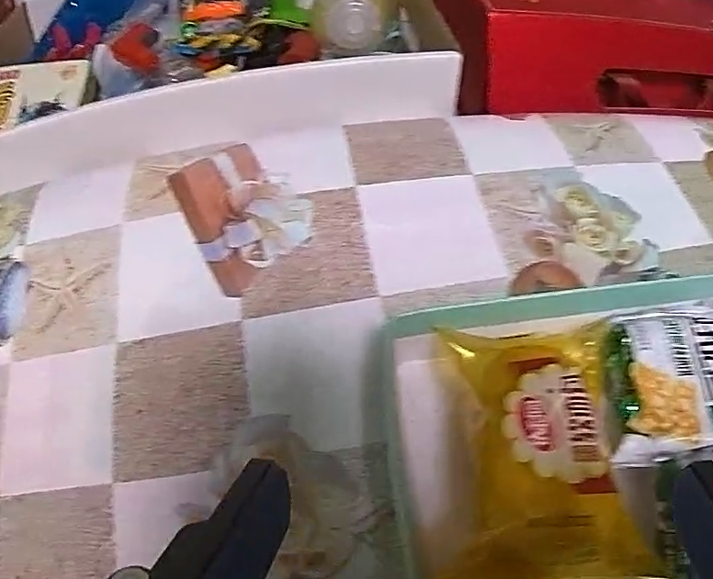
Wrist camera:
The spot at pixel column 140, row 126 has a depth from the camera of 31 cm.
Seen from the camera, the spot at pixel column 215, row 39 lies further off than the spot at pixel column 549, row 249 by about 17 cm.
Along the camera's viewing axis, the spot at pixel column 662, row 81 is 39 cm out.
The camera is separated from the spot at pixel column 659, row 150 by 31 cm.
